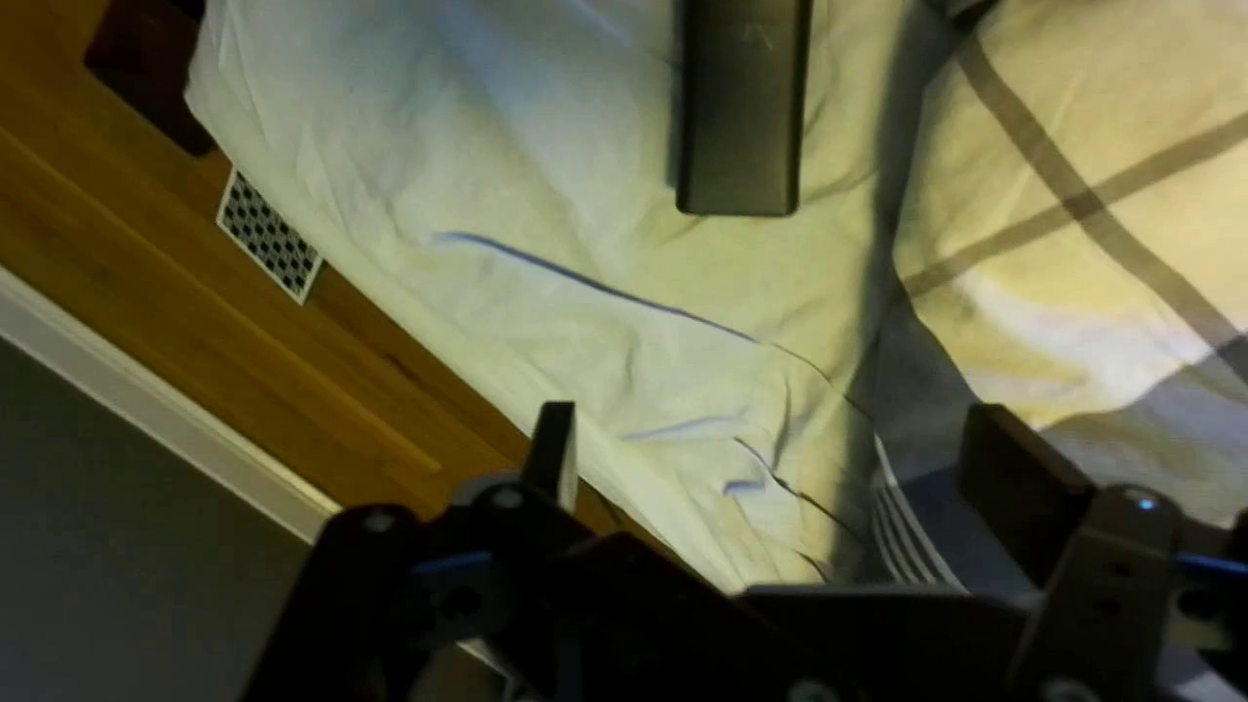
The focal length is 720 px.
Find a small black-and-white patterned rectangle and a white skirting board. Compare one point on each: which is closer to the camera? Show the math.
Small black-and-white patterned rectangle: pixel (267, 236), depth ≈ 118.4 cm
White skirting board: pixel (165, 419), depth ≈ 149.5 cm
Comparison: 118.4 < 149.5
Answer: small black-and-white patterned rectangle
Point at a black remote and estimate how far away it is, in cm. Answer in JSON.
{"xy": [744, 117], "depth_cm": 28.4}
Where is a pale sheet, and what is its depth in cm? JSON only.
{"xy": [584, 341], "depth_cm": 38.2}
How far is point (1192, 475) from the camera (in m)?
0.269
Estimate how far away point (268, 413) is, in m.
1.485
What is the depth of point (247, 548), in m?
1.534
